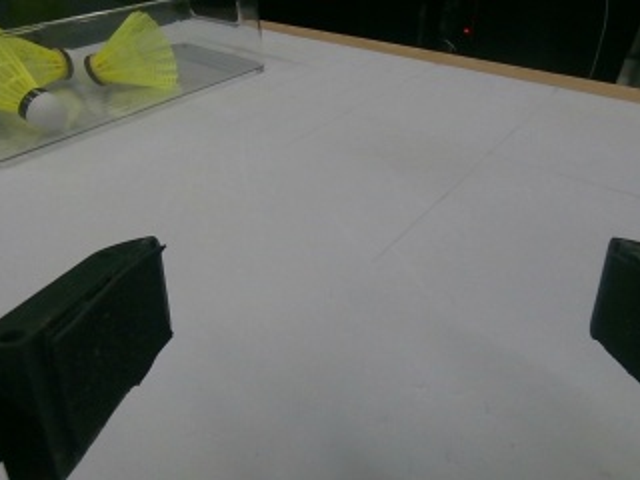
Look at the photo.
Give me the range from the camera to the tray at pixel (129, 95).
about 347 mm
Give me the range from the camera to the spot at (443, 193).
about 253 mm
Give me the range from the camera to the spot at (381, 263).
about 209 mm
Give me the range from the camera to the spot at (409, 23).
about 1515 mm
Give me the range from the camera to the spot at (183, 27).
about 355 mm
Give me the range from the camera to the spot at (67, 371).
about 63 mm
Measure the spot at (443, 193) to the tray at pixel (129, 95), straight line.
about 255 mm
